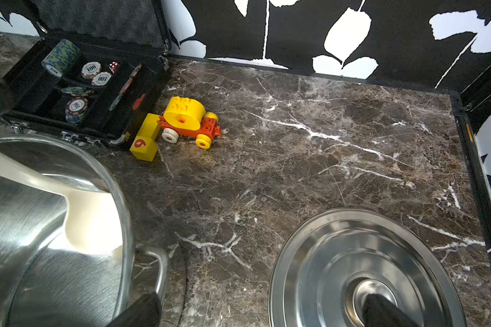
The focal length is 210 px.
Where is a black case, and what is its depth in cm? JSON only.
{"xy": [106, 20], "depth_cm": 41.9}
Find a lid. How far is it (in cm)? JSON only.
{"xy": [350, 254], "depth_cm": 30.6}
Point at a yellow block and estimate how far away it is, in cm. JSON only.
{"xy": [144, 148], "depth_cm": 35.9}
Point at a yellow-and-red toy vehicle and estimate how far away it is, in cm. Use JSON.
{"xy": [185, 119], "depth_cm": 35.2}
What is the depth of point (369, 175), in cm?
37.4
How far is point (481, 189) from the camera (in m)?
0.380
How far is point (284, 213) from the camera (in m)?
0.346
